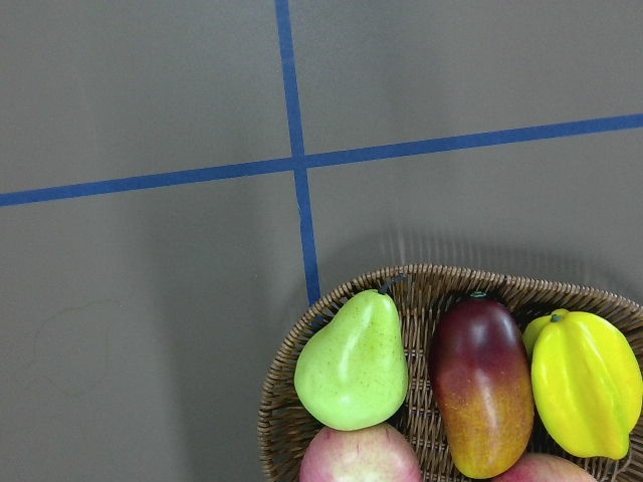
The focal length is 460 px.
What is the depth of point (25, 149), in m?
0.369
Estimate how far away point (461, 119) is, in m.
0.354
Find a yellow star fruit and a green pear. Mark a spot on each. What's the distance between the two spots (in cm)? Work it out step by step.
Yellow star fruit: pixel (586, 381), depth: about 28.3 cm
Green pear: pixel (355, 363), depth: about 28.8 cm
Gap across the image: about 14.2 cm
Depth gap = 28.8 - 28.3 = 0.5 cm
Total distance = sqrt(gap across the image^2 + depth gap^2) = sqrt(14.2^2 + 0.5^2) = 14.2 cm
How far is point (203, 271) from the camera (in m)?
0.366
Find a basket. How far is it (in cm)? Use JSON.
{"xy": [422, 280], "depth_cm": 32.4}
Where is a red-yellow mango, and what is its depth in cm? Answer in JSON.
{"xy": [483, 387], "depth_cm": 29.2}
